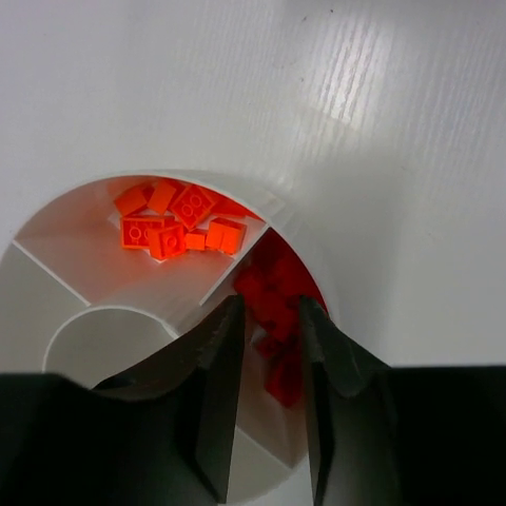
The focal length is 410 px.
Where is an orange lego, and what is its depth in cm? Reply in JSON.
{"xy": [135, 227], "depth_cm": 21.4}
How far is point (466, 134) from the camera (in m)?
0.221
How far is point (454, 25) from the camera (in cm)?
21.1
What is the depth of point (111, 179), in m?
0.169
